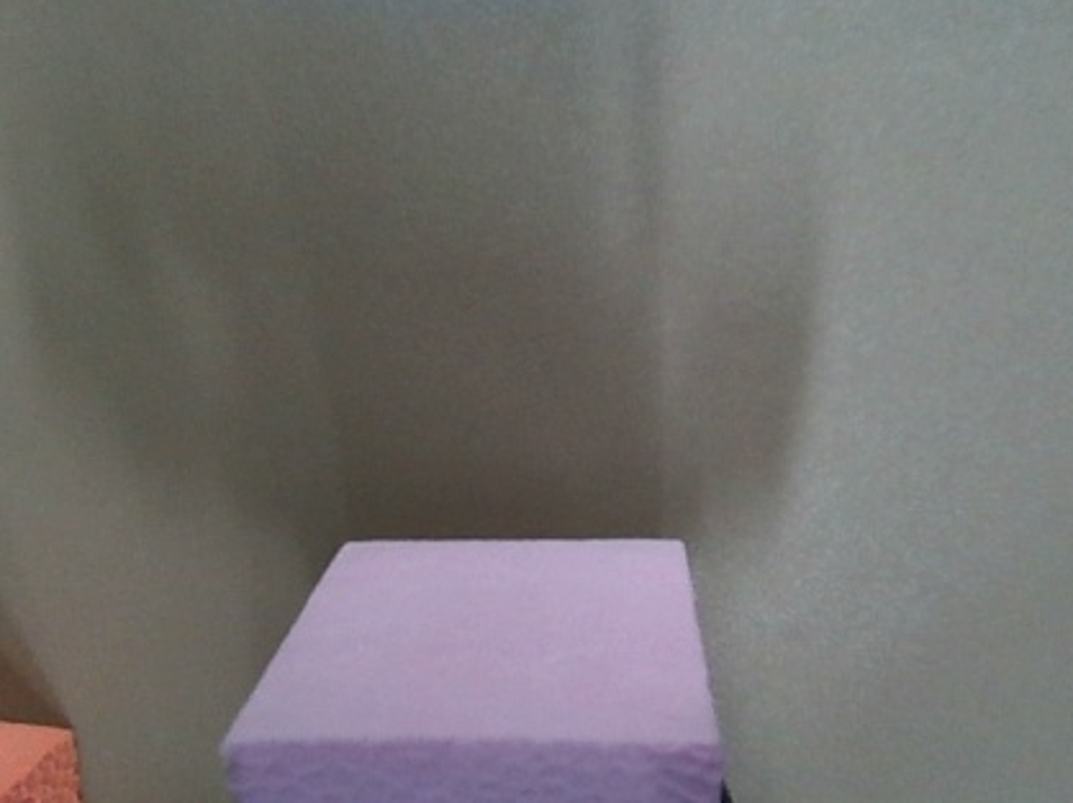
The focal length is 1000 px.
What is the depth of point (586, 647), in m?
0.134
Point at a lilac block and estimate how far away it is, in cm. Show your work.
Location: (473, 755)
Edges: (237, 796), (717, 796)
Size in pixels = 717 - 237 = 480 px
True size: about 5.6 cm
Depth = focal length * true size / size in pixels = 1000 * 5.6 / 480 = 11.7 cm
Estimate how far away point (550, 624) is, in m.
0.141
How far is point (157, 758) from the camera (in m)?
0.215
